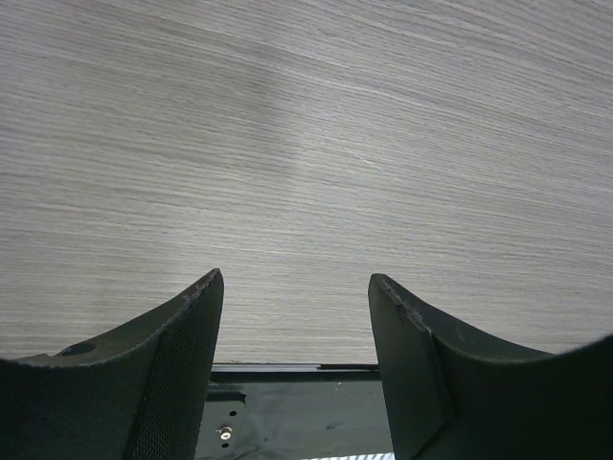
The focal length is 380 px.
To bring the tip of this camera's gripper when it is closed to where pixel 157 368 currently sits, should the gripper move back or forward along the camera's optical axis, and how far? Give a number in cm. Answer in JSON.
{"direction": "back", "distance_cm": 7.0}

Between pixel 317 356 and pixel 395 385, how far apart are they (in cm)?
22.3

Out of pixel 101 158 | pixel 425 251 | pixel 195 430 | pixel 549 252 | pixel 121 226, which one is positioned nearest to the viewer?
pixel 195 430

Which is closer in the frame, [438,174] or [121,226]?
[121,226]

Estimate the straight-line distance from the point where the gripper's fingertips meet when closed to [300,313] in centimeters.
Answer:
15.4

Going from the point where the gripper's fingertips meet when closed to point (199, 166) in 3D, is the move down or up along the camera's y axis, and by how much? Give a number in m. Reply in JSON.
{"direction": "up", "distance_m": 0.058}

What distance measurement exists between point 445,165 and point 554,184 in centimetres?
10.7

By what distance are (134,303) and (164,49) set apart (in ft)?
0.53

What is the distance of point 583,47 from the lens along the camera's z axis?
25.5cm

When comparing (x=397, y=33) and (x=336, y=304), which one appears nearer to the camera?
(x=397, y=33)

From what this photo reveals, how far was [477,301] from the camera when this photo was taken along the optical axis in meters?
0.34

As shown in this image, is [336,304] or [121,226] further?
[336,304]

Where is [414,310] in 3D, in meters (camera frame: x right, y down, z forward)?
(0.029, 0.021, 0.101)

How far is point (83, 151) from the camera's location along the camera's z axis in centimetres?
20.7

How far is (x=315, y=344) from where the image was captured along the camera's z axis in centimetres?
31.6

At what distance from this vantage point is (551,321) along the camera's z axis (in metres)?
0.38

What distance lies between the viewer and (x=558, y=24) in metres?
0.24

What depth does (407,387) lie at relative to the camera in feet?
0.32

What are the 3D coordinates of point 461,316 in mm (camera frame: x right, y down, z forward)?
(142, 78, 345)

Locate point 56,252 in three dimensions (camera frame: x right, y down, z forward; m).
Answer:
(-0.154, 0.012, 0.228)

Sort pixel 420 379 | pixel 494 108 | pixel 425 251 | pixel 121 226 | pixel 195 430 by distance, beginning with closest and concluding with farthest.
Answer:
pixel 420 379 < pixel 195 430 < pixel 121 226 < pixel 494 108 < pixel 425 251

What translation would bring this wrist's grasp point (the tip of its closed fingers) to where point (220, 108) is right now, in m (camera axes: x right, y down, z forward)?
(-0.046, -0.089, 0.066)

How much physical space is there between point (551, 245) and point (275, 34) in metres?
0.29

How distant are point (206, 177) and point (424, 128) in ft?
0.48

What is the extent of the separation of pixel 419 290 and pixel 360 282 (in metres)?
0.06

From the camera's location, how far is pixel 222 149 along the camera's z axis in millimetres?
225

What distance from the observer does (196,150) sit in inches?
8.74
